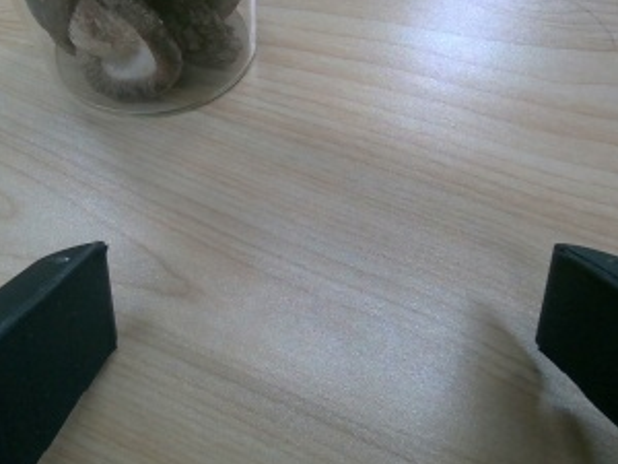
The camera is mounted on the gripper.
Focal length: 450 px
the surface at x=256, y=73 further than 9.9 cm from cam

yes

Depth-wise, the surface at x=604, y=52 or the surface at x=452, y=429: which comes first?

the surface at x=452, y=429

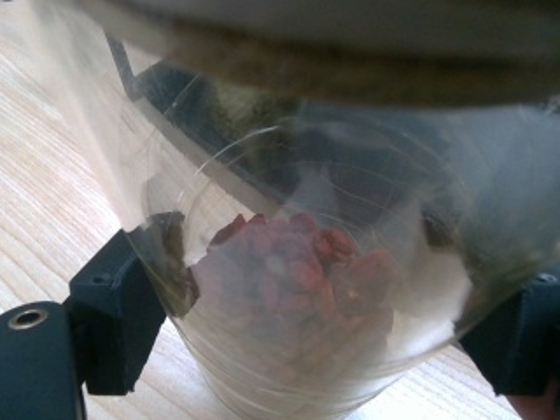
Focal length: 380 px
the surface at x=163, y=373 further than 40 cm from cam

no

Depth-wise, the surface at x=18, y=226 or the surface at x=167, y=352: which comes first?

the surface at x=167, y=352

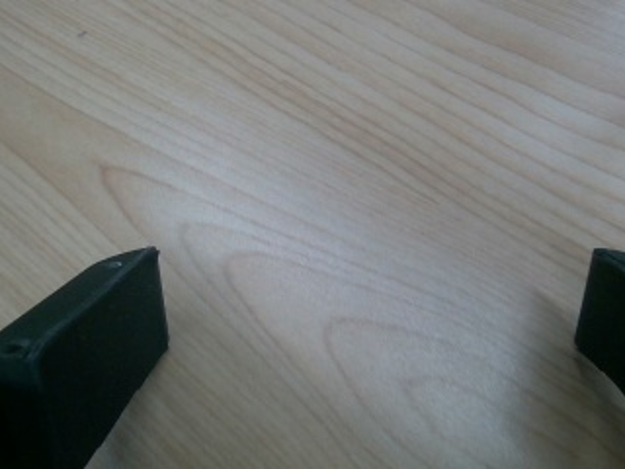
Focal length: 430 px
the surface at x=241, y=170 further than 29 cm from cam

no

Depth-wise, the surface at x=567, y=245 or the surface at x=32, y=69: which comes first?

the surface at x=567, y=245

